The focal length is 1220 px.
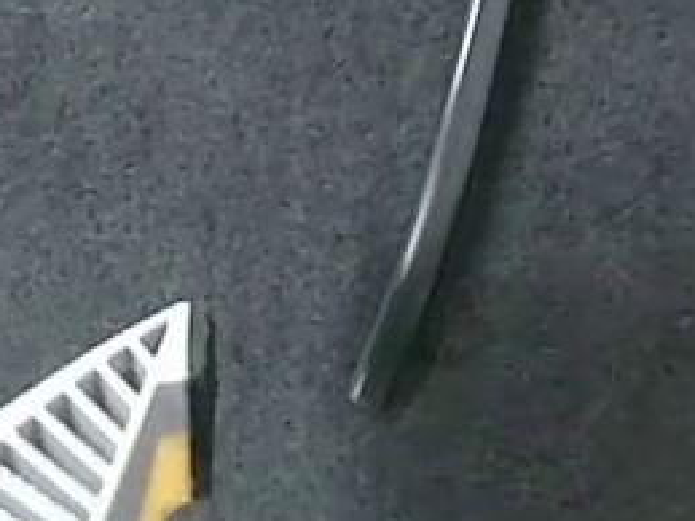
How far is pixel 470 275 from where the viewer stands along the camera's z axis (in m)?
0.142

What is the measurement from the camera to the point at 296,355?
0.481 ft

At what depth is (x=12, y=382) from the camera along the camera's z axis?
15.5 centimetres

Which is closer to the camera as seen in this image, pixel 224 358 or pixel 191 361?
pixel 191 361

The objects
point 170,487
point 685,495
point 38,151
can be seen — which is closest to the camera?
point 170,487

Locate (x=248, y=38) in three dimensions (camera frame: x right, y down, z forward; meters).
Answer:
(-0.012, -0.028, 0.150)

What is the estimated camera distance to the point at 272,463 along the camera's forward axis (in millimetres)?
147

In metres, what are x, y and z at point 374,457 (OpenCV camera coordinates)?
(0.003, 0.023, 0.144)

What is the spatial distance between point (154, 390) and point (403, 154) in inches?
1.90

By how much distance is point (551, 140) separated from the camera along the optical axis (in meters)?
0.140

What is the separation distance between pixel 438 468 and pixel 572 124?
0.137ft

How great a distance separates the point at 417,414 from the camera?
143mm

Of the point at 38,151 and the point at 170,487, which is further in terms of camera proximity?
the point at 38,151

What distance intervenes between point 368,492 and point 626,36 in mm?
60

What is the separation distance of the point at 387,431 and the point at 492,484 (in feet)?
0.043

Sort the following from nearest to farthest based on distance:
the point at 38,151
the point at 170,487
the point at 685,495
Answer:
the point at 170,487 → the point at 685,495 → the point at 38,151

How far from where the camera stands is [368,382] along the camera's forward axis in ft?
0.474

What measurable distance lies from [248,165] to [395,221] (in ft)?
0.065

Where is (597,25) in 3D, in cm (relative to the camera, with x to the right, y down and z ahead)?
(2.8, -2.7, 14.0)

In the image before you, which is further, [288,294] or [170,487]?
[288,294]

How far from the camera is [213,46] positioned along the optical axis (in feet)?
0.495

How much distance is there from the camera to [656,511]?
0.137 m

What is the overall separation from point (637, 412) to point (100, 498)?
0.209ft
